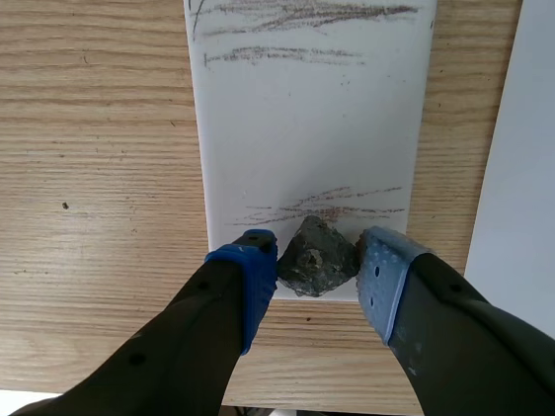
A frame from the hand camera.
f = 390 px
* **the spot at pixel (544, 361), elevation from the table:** 6.2 cm
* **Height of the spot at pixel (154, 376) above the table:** 7.1 cm
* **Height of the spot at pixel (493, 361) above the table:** 5.7 cm
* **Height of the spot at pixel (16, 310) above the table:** 0.0 cm
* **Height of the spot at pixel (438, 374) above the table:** 4.4 cm
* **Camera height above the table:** 12.1 cm
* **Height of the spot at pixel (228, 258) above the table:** 2.6 cm
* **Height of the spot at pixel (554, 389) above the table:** 6.9 cm
